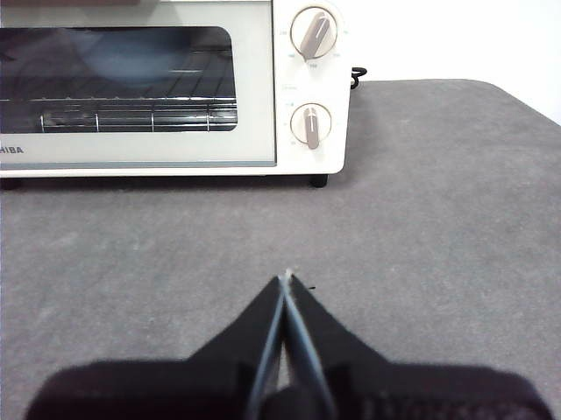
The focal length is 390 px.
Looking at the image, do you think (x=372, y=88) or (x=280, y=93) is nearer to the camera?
(x=280, y=93)

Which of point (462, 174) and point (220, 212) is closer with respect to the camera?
point (220, 212)

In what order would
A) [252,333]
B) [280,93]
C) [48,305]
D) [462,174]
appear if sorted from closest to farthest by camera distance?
[252,333] < [48,305] < [280,93] < [462,174]

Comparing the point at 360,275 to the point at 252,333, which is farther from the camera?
the point at 360,275

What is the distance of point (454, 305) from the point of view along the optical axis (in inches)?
11.07

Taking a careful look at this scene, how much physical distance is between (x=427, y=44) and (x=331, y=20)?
0.481 metres

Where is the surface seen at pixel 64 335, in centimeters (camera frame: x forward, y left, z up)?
(25.6, 14.4, -8.2)

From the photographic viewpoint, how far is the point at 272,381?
104mm

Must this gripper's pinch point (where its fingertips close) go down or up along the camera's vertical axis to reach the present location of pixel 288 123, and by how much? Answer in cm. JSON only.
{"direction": "up", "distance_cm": 10.2}

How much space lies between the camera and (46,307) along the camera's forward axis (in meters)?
0.275

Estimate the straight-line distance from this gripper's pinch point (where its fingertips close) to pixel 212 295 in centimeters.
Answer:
16.7

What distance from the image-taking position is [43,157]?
14.30 inches

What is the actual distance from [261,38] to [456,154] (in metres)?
0.290

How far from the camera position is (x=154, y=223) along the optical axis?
0.357m

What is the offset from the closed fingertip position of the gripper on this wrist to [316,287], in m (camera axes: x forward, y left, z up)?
(0.160, -0.021, -0.033)

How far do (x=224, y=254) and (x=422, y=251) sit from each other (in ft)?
0.538

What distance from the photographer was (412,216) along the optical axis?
1.220 feet

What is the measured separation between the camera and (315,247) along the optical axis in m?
0.333

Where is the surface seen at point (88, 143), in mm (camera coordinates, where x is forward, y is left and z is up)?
(360, 180, 59)

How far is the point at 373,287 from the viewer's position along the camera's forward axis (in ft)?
0.967

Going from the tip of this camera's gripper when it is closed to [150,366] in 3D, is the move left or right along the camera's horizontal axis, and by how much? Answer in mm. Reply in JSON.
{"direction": "left", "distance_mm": 20}

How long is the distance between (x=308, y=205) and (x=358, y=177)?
0.260ft

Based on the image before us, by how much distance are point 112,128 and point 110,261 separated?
0.122 metres

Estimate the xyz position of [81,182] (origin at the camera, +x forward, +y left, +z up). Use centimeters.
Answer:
(41.4, 21.5, 2.7)

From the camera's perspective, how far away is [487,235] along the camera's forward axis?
1.141 feet

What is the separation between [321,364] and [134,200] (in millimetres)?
348

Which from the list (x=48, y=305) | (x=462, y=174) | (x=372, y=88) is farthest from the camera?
(x=372, y=88)
